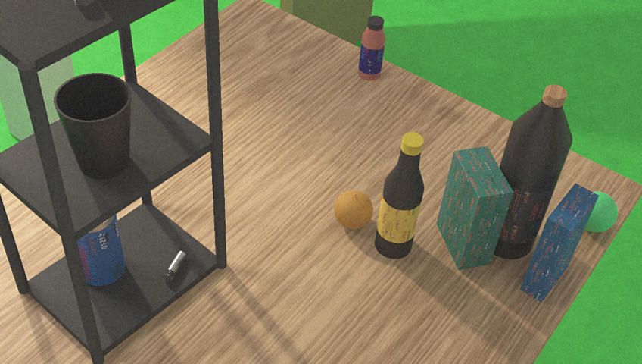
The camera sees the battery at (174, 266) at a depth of 1.3 metres.
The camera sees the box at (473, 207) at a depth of 1.2 metres.
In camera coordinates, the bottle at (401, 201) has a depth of 1.2 metres.
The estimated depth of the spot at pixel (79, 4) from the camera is 0.9 metres.
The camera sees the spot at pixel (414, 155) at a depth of 1.2 metres.
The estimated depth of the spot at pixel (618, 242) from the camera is 2.5 metres.
